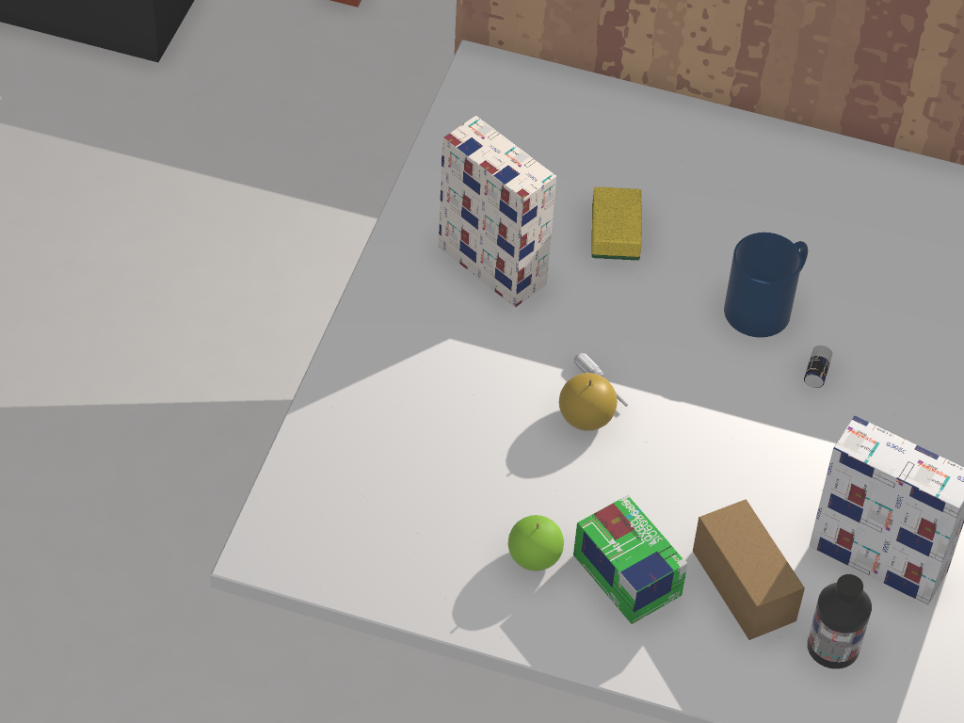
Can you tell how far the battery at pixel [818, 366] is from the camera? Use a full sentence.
The camera is separated from the battery at pixel [818, 366] by 3.13 meters.
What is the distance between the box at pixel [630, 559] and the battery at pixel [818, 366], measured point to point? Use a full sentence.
A string stretched from the box at pixel [630, 559] to the battery at pixel [818, 366] would measure 0.42 meters.
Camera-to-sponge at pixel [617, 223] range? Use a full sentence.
The camera is separated from the sponge at pixel [617, 223] by 3.25 meters.
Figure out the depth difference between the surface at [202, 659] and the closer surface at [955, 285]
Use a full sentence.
Along the optical axis, the surface at [202, 659] is offset behind the surface at [955, 285] by 0.58 meters.
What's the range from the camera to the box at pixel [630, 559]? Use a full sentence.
The box at pixel [630, 559] has a depth from the camera of 2.88 meters.
